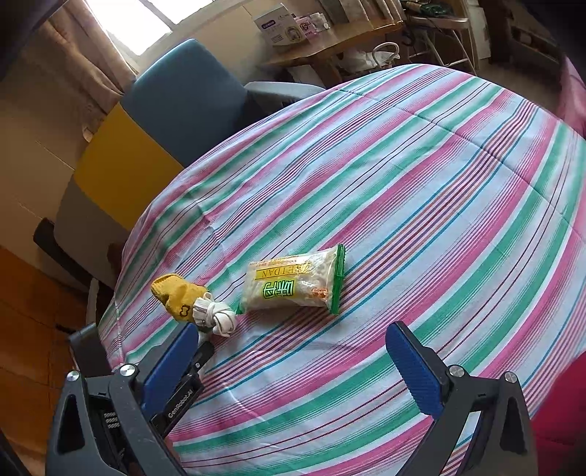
- Estimate the camera's range to pixel (293, 215). Answer in a sentence.
- The distance from the camera to pixel (293, 215) comes out to 256 mm.
- What is the distance between the camera and the yellow sock near (175, 296)? Answer in a sentence.
- Looking through the camera, the yellow sock near (175, 296) is about 230 mm away.
- If you measured straight from the yellow sock near (175, 296) to pixel (416, 278) with a ruler, what would you get? Answer in a sentence.
- Measured point to point, the yellow sock near (175, 296) and pixel (416, 278) are 244 mm apart.
- the depth at pixel (132, 107)? Answer in a sentence.
- Pixel (132, 107) has a depth from the camera of 537 mm.
- Camera distance of pixel (430, 394)? Answer in a sentence.
- Pixel (430, 394) appears at a camera distance of 61 mm.
- How much farther away does pixel (416, 278) sit than pixel (361, 411)? Answer in a sentence.
- Seen from the camera, pixel (416, 278) lies further off than pixel (361, 411) by about 26 mm.
- How far does the camera sit from pixel (272, 126)? Answer in a sentence.
- The camera is separated from pixel (272, 126) by 352 mm.
